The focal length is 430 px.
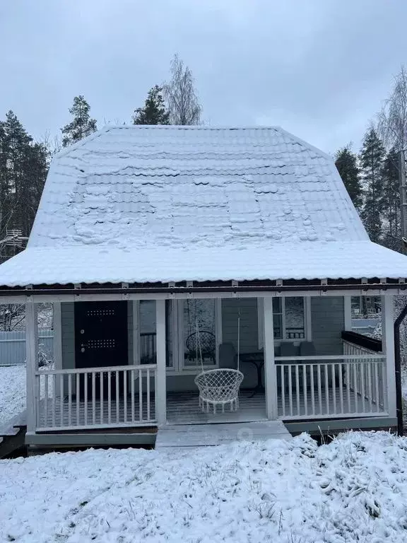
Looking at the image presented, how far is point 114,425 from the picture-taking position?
688cm

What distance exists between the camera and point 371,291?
6.87 meters

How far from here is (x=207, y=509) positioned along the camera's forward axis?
4.36m

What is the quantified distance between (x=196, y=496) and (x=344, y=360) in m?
5.12

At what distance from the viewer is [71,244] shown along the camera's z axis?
795 cm

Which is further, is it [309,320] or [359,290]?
[309,320]

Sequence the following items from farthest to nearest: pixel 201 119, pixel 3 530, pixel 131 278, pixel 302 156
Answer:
pixel 201 119
pixel 302 156
pixel 131 278
pixel 3 530

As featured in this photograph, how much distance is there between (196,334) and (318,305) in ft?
8.88

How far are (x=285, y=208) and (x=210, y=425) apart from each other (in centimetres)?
459

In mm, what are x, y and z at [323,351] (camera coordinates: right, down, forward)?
(2600, 1731, 9188)

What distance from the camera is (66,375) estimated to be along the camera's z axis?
8453 mm

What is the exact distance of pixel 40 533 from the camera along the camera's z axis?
4.12 meters

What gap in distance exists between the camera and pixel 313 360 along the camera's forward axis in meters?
8.92

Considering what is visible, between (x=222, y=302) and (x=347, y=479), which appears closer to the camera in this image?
(x=347, y=479)

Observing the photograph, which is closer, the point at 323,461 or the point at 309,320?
the point at 323,461

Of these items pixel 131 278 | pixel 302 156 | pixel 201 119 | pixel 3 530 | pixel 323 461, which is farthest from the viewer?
pixel 201 119

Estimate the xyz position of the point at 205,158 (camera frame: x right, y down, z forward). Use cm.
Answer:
(4, -265, 1002)

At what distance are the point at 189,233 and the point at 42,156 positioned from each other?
23.3m

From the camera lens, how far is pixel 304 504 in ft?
14.1

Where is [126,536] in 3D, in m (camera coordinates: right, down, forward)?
(-0.73, 2.50, 4.02)

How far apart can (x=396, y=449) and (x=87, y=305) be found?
6.05 meters

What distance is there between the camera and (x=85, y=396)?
21.4ft

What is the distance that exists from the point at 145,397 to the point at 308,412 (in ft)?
10.4
